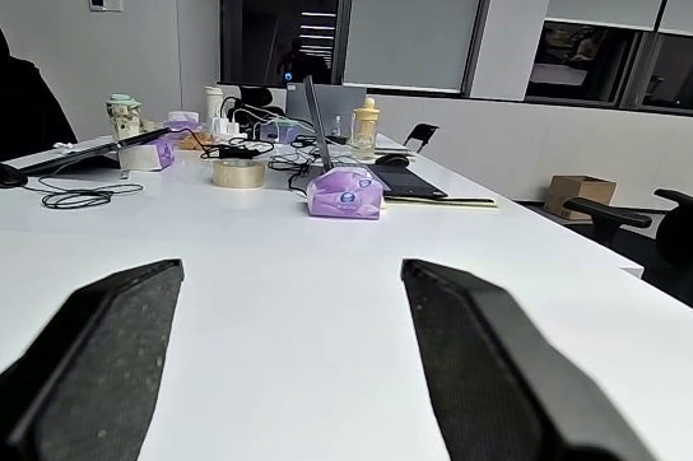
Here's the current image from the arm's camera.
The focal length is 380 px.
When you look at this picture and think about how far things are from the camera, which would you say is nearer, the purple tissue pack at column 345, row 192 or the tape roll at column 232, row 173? The purple tissue pack.
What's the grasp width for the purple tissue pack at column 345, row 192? About 8.6 centimetres.
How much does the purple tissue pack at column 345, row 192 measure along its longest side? About 12.4 centimetres.
